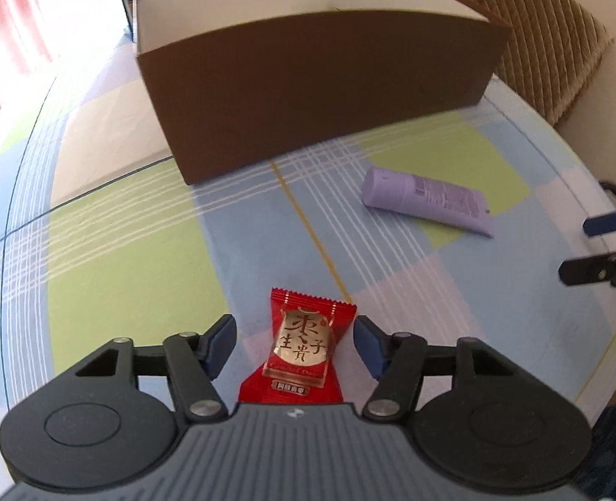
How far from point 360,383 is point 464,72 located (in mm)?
299

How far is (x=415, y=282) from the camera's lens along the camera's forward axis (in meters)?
0.201

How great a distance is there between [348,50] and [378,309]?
17.9 cm

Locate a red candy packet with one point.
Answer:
[301, 346]

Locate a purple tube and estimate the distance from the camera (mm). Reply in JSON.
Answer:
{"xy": [424, 199], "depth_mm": 205}

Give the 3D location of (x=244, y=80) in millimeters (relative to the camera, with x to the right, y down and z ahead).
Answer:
(-40, -108, 168)

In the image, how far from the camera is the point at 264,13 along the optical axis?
32.2cm

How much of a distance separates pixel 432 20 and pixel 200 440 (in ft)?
0.910

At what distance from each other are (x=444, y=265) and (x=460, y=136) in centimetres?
15.8

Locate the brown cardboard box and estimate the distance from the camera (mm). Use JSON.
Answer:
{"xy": [322, 89], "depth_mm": 202}

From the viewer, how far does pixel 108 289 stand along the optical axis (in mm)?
186

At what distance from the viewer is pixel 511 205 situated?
0.243m

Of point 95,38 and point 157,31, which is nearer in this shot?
point 157,31

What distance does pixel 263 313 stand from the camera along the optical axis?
0.187m

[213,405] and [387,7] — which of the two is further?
[387,7]

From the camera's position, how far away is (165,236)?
0.683ft

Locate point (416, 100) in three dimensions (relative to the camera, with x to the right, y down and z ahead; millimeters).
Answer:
(106, -145, 255)

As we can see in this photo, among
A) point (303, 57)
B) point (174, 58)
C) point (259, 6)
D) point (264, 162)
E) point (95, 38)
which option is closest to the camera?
point (174, 58)

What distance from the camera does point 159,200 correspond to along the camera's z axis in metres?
0.222

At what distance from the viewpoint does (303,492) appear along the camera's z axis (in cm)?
3.8
